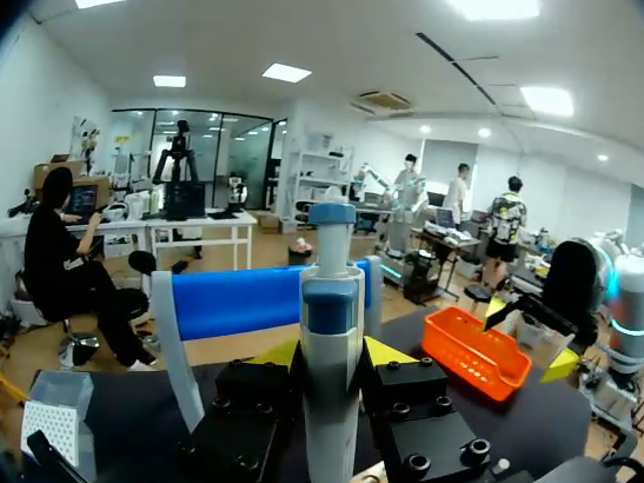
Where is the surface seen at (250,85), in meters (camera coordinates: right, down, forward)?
(-1.304, -2.800, 3.720)

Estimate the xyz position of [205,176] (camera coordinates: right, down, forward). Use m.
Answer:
(-2.633, -1.480, 5.078)

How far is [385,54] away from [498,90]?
144.9 centimetres

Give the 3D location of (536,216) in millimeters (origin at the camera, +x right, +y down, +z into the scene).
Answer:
(4088, -515, 3463)

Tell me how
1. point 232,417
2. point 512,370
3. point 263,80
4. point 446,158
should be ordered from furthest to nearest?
1. point 446,158
2. point 263,80
3. point 512,370
4. point 232,417

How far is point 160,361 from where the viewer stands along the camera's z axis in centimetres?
118.1

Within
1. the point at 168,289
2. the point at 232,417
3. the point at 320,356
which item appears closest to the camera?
the point at 232,417

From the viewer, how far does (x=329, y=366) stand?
81 mm

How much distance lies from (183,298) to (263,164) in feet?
19.580

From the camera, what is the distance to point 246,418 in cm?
6.0

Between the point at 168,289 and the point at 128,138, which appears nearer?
the point at 168,289

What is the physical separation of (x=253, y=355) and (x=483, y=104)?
401.5cm

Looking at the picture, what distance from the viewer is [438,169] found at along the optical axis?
17.823 ft

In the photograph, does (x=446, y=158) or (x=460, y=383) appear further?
(x=446, y=158)

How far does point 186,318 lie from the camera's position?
8.78 inches

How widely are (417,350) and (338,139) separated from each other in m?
5.041

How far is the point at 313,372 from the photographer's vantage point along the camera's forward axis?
0.083 meters

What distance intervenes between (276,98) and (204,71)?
1.838 m

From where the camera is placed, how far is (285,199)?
16.065ft

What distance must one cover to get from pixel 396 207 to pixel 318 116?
289.7 centimetres

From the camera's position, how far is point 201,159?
4932 mm

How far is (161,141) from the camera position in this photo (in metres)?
4.325

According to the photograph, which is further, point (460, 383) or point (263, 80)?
point (263, 80)
